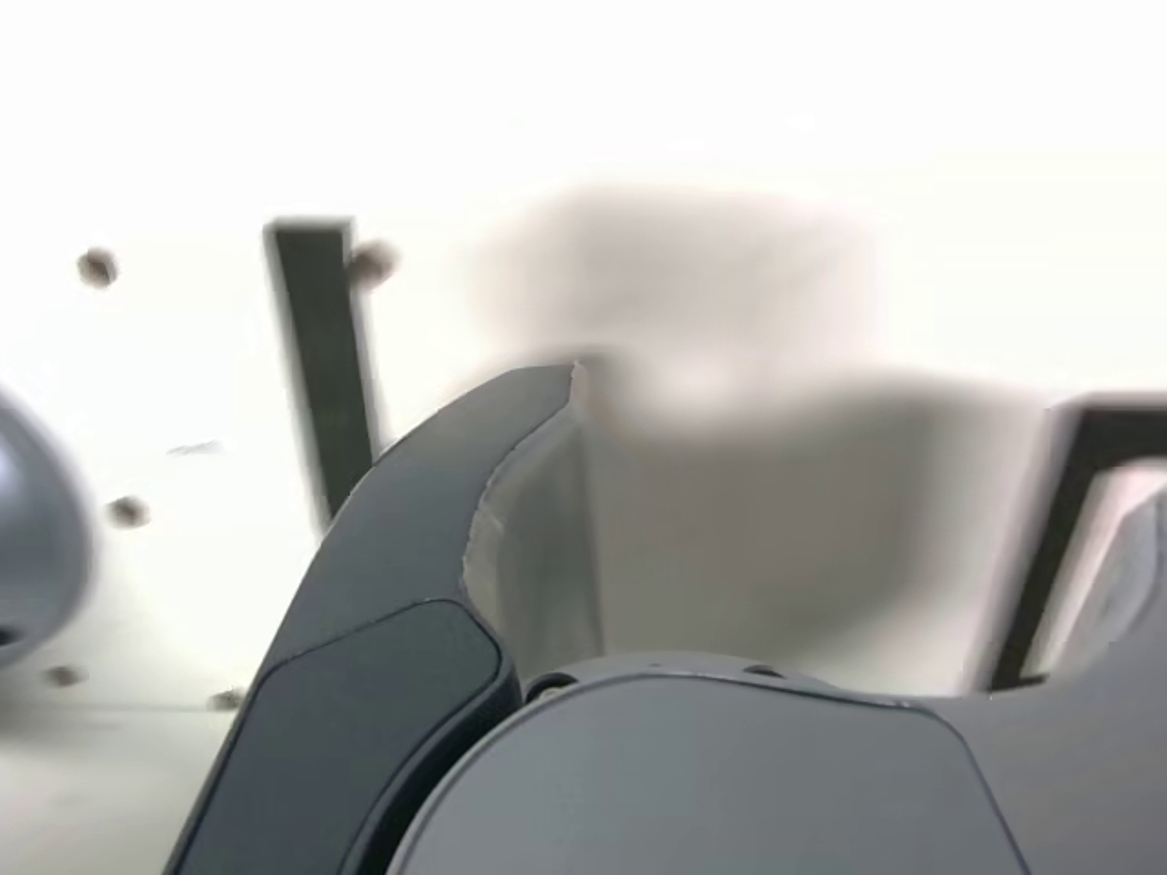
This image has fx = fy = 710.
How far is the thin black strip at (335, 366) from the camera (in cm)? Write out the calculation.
Physical size ≈ 1.6 cm
Edges: (299, 372), (364, 363)
Size in the image = √((364 - 299)² + (372 - 363)²) = 66 px
Distance from the camera = focal length × physical size / size in the image = 710 × 1.6 / 66 = 17.2 cm
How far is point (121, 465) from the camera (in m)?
0.19
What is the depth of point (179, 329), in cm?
17.0
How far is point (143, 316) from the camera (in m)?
0.17
